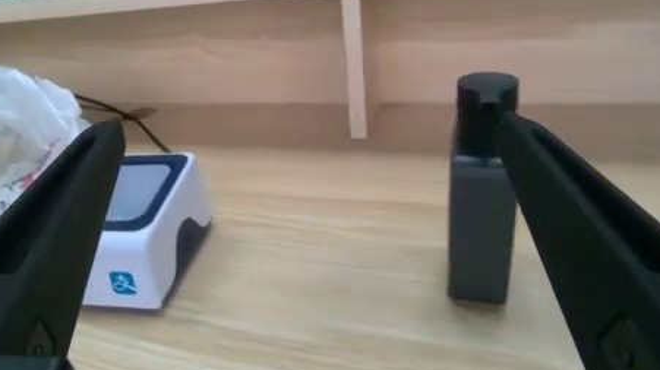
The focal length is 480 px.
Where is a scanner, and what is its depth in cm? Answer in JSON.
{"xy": [142, 246], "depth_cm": 31.1}
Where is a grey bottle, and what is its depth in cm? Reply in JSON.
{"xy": [483, 201], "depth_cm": 25.6}
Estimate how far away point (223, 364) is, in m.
0.288
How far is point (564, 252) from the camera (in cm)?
9.4
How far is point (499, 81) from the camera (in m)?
0.254
